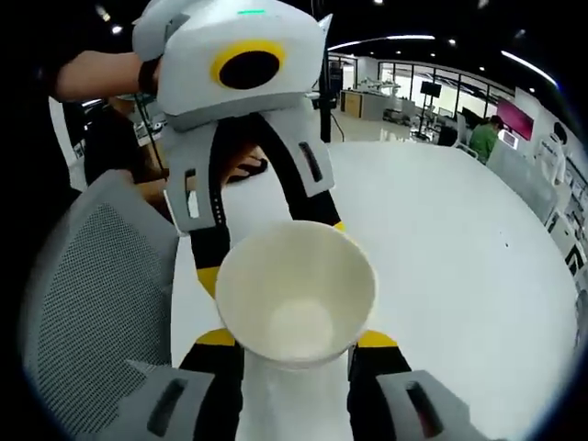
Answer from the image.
Q1. Which is farther from the spot the photo was taken from, the spot at (215, 309) or the spot at (187, 101)? Reply in plain English.
A1. The spot at (215, 309), it's more distant.

Q2. Of the spot at (133, 245) and the spot at (258, 369), which is a longer way from the camera? Reply in plain English.
A2. The spot at (133, 245) sits farther back.

Q3. Determine the distance from the spot at (258, 369) to the spot at (314, 385). Reply in plain English.
A3. Looks like 2.1 inches.

Q4. What depth would a depth sensor at the camera report for the spot at (426, 294)? Reply in plain English.
A4. I'd say 7.3 inches.

Q5. Nearer to camera: the spot at (427, 107), or the spot at (314, 385)? Reply in plain English.
A5. The nearer one is the spot at (314, 385).

